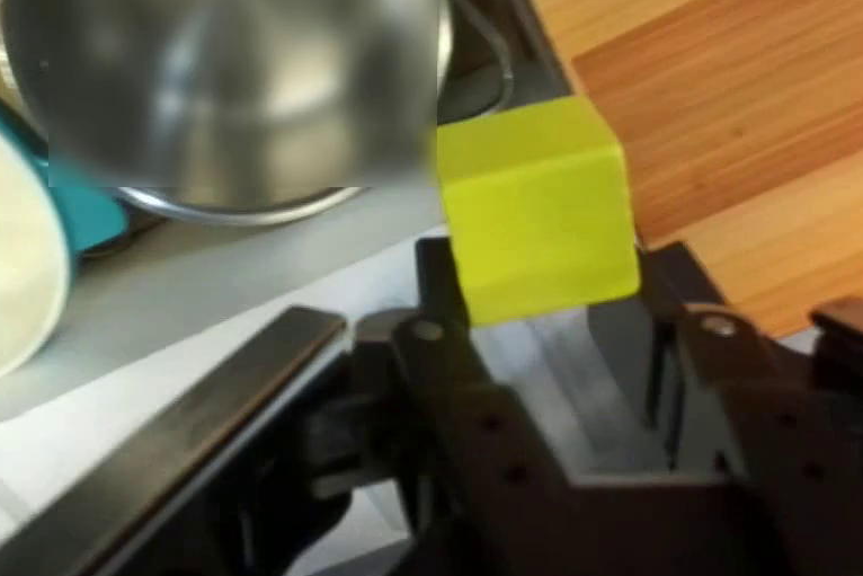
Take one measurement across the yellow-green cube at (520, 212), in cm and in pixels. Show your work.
Physical span ≈ 3.0 cm
Endpoints: (448, 227), (630, 190)
Apparent span = sqrt((630 - 448)^2 + (227 - 190)^2) = 186 px
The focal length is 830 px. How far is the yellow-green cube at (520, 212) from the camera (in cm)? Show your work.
Depth = focal length * physical span / apparent span = 830 * 3.0 / 186 = 13.4 cm
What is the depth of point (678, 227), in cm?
22.9
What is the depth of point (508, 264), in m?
0.138
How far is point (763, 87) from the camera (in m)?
0.212
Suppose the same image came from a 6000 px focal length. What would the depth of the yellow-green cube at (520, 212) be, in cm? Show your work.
Depth = focal length * physical span / apparent span = 6000 * 3.0 / 186 = 96.8 cm
